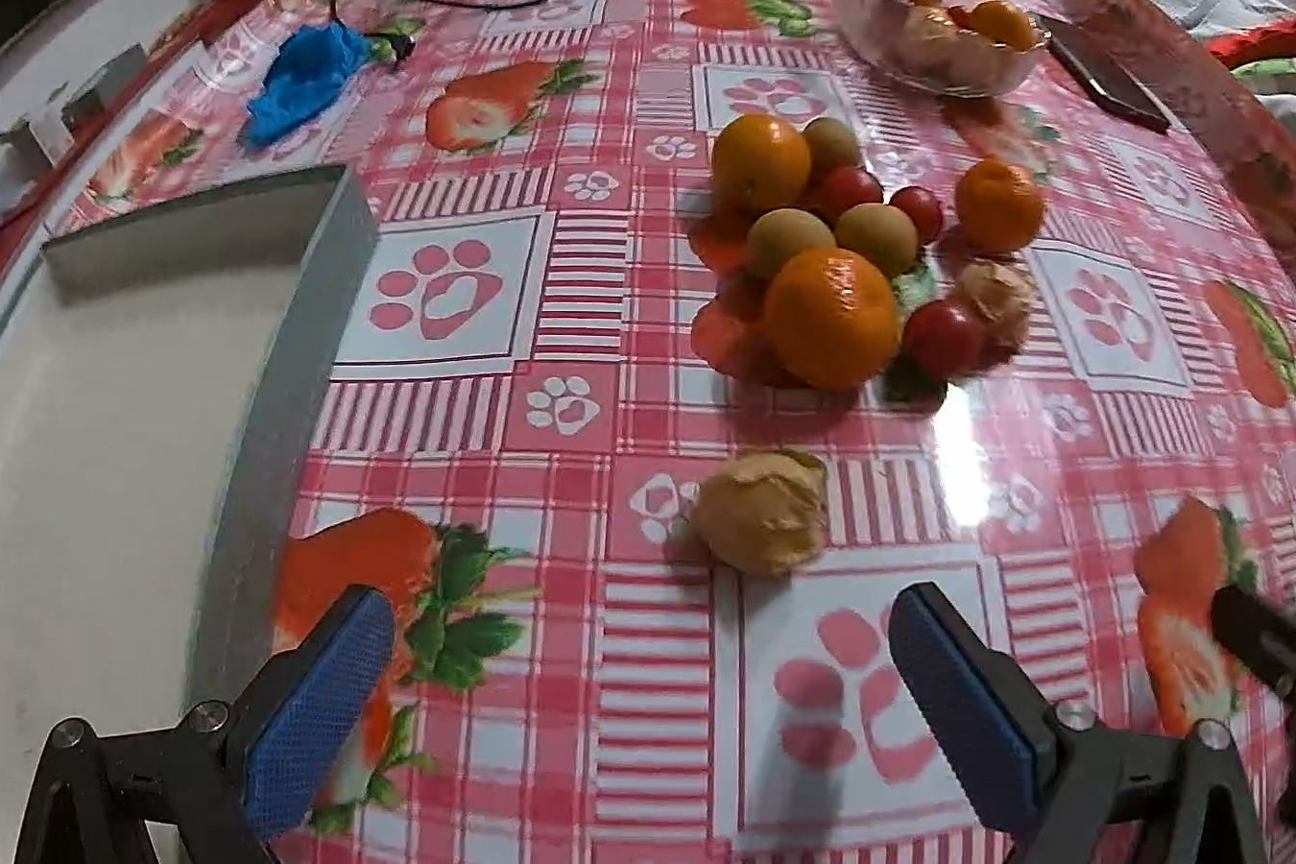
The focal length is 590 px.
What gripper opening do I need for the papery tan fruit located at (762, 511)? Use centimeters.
3.1 cm.
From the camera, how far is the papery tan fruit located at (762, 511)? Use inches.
4.7 in.
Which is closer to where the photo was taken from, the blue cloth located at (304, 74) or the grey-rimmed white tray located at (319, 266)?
The grey-rimmed white tray.
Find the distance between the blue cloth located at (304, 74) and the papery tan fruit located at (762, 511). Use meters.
0.354 m.
